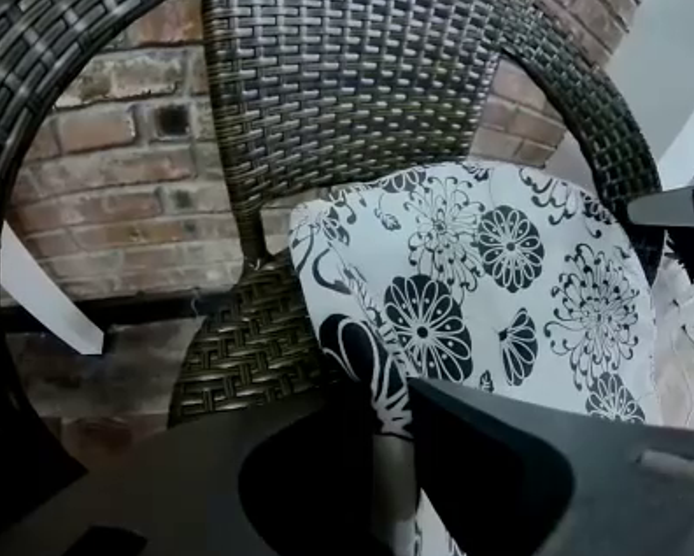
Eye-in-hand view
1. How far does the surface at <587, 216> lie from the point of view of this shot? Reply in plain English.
About 198 millimeters from the camera.
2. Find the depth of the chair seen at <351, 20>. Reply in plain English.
About 156 millimeters from the camera.
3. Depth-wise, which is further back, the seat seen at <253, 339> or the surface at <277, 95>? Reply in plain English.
Looks like the seat seen at <253, 339>.
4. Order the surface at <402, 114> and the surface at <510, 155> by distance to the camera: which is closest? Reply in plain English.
The surface at <402, 114>, I think.
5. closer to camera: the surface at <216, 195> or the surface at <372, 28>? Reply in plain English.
I'd say the surface at <372, 28>.
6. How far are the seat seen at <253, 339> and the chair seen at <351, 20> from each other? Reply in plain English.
My estimate is 265 millimeters.
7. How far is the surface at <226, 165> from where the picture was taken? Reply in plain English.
I'd estimate 189 millimeters.
